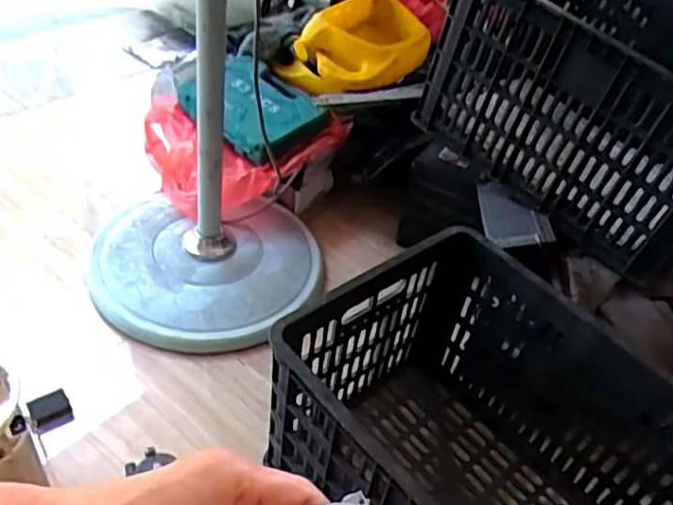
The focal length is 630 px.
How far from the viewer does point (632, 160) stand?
0.811 meters

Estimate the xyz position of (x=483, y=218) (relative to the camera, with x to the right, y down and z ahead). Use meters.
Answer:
(0.226, -0.051, 0.960)

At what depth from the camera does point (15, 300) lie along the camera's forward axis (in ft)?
3.402

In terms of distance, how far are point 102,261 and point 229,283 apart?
8.21 inches

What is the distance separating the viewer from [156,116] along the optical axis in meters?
1.177

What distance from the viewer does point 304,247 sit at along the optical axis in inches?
44.39

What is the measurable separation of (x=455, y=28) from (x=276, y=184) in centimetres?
40.5

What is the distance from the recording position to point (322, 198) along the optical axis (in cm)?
123.1

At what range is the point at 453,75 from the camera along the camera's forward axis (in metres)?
0.950

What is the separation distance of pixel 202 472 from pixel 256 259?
812mm

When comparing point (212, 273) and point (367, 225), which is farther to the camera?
point (367, 225)

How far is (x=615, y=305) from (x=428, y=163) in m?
0.394

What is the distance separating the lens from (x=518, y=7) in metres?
0.818

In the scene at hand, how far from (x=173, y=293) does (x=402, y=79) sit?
61.0 centimetres

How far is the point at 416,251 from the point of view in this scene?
2.624ft

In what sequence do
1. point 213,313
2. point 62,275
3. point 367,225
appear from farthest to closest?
point 367,225 > point 62,275 > point 213,313

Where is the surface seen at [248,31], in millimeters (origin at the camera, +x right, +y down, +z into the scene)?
(-170, -427, 1242)

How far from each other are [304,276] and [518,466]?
0.455m

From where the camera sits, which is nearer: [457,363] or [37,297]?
[457,363]

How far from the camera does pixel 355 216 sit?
4.059 ft

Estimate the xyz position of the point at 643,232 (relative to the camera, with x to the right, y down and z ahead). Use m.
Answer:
(0.422, -0.028, 0.850)

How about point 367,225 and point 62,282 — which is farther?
point 367,225

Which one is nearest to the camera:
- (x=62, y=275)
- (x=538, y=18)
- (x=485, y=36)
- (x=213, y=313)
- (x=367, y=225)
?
(x=538, y=18)
